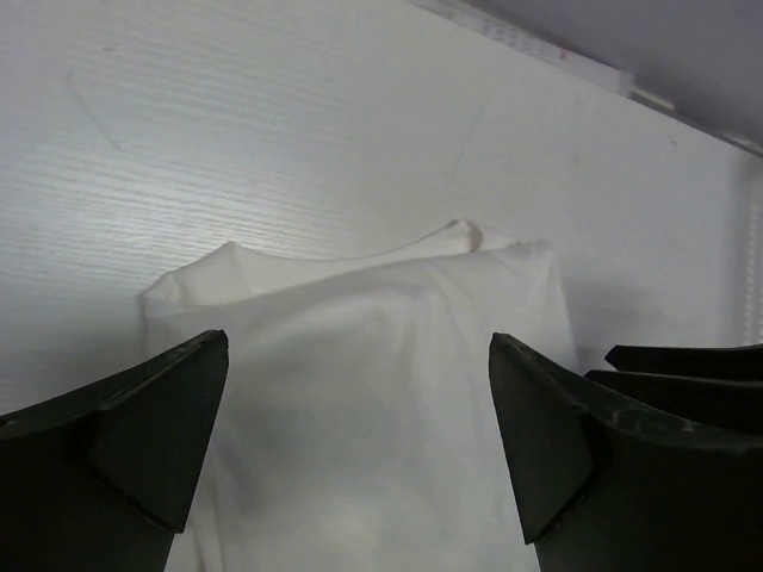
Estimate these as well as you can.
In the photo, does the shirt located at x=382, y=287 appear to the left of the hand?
no
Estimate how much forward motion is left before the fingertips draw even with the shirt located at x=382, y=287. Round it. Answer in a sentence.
The shirt located at x=382, y=287 lies ahead of the gripper tips, along the gripper axis, by 10 centimetres.
